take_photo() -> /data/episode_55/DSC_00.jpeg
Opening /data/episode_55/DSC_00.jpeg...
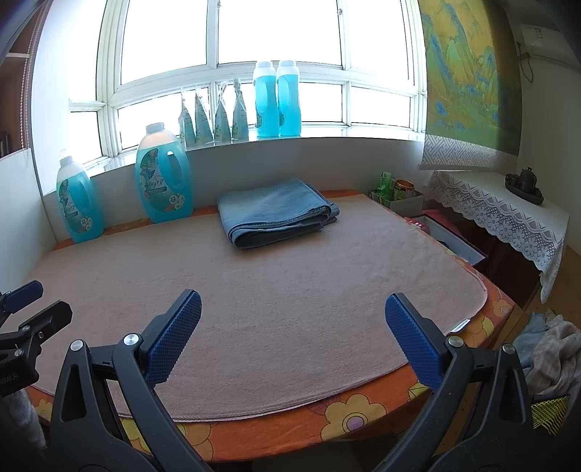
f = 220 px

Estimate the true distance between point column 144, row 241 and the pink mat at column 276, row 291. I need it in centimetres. Approx. 37.6 centimetres
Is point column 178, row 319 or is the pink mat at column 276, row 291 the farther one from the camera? The pink mat at column 276, row 291
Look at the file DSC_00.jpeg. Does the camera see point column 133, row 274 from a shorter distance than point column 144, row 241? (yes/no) Yes
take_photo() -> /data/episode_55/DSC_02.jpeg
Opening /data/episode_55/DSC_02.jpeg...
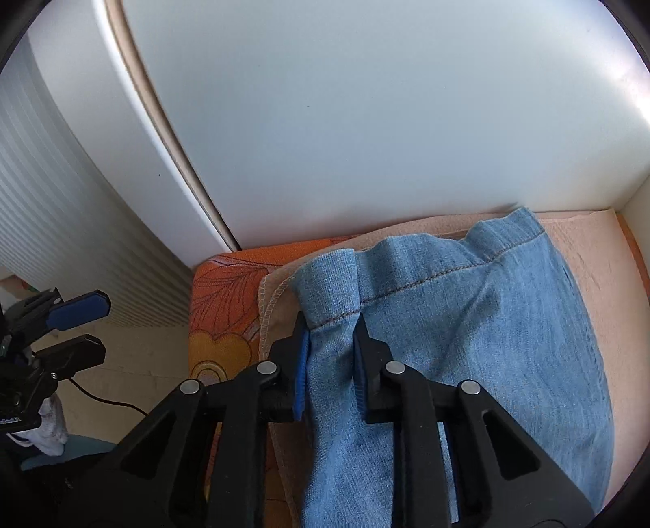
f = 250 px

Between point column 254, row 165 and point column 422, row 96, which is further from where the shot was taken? Point column 254, row 165
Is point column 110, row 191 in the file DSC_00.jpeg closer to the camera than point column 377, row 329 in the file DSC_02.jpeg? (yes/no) No
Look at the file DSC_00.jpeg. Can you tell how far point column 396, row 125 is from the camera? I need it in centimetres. Approx. 159.8 centimetres
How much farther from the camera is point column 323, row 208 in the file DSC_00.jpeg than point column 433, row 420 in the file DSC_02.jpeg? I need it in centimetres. 42.5 centimetres
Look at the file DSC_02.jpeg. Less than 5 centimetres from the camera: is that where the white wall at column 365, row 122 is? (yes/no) No
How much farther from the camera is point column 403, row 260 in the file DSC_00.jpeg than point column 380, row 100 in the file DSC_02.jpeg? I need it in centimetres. 29.1 centimetres
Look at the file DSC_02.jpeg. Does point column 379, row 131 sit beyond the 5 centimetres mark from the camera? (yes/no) Yes
